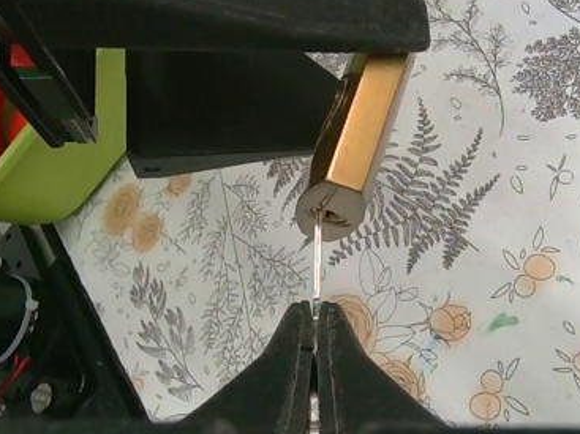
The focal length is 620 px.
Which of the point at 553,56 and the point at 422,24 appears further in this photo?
the point at 553,56

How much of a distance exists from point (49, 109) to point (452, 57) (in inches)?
8.86

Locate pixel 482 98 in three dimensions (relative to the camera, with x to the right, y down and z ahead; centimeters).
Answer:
(9.5, -5.8, 30.2)

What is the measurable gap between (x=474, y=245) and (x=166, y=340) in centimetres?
19.0

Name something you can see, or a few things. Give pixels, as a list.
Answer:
- thin silver key [318,261]

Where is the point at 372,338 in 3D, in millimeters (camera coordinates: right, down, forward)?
(38, 56, 285)

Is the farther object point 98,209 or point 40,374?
point 98,209

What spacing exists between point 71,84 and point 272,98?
0.065m

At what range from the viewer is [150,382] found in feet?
1.181

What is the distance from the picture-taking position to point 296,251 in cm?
33.4

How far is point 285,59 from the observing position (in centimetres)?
19.8

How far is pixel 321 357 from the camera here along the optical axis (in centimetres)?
10.6

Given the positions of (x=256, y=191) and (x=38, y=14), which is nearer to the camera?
(x=38, y=14)

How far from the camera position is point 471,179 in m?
0.287

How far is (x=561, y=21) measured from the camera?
292 millimetres

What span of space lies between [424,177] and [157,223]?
192 millimetres

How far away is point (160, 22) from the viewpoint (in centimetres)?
12.3

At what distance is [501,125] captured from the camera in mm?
289
